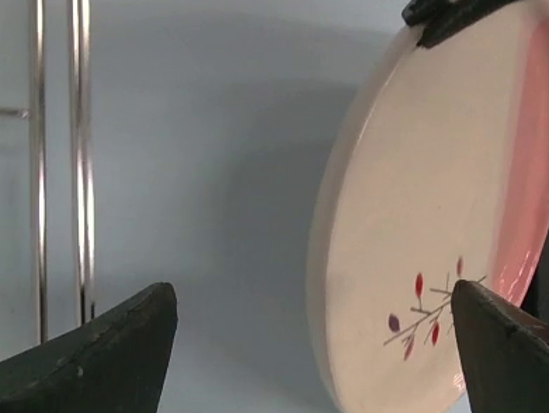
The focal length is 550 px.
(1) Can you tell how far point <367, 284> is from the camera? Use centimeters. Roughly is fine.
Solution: About 20 centimeters
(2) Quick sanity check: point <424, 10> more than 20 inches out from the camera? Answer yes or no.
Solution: No
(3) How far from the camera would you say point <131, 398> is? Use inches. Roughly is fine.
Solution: About 5 inches
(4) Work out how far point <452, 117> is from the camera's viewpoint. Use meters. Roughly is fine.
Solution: About 0.22 meters
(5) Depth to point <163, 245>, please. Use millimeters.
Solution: About 251 millimeters
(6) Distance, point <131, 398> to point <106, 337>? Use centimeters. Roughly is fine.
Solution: About 2 centimeters
